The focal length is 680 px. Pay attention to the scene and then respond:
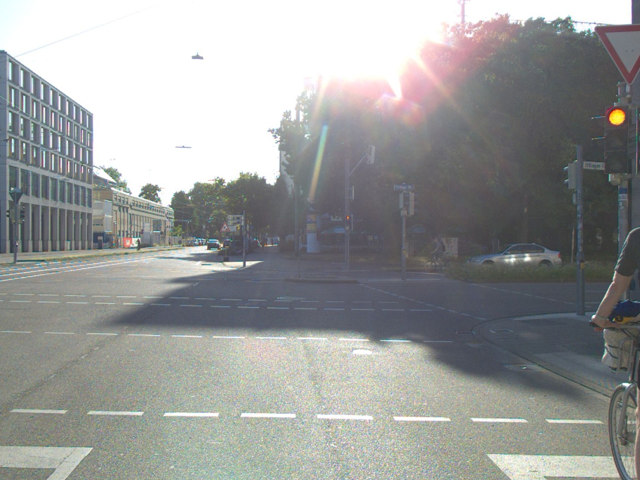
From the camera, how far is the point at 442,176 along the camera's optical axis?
4291 centimetres

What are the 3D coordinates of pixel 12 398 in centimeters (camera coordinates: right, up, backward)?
(-299, -147, -653)

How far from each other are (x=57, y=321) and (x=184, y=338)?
10.4 ft

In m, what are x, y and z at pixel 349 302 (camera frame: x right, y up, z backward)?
(0.77, -1.56, -17.97)

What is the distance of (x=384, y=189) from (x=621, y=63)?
34.8 meters

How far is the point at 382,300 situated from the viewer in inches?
725

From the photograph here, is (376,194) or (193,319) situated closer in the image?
(193,319)

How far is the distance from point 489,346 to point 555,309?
638 cm

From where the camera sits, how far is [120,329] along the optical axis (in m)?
11.9

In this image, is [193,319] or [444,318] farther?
[444,318]

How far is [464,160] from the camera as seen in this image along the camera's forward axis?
43.0m

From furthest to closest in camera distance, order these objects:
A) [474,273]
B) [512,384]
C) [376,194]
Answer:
[376,194] > [474,273] > [512,384]

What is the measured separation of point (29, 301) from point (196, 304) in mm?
4000

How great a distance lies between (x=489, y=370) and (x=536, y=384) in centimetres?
89

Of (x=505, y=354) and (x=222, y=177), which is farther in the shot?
(x=222, y=177)

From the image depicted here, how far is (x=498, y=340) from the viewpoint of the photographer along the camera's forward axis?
37.7 feet

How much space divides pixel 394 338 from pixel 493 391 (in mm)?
4167

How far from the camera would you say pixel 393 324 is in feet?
44.5

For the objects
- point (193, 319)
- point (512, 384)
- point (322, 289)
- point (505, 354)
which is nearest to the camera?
point (512, 384)

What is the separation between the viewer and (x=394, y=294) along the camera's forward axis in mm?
20179

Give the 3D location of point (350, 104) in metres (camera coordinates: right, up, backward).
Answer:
(2.02, 8.60, -45.55)

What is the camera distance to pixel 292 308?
16.1m

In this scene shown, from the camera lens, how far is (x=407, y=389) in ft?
24.8
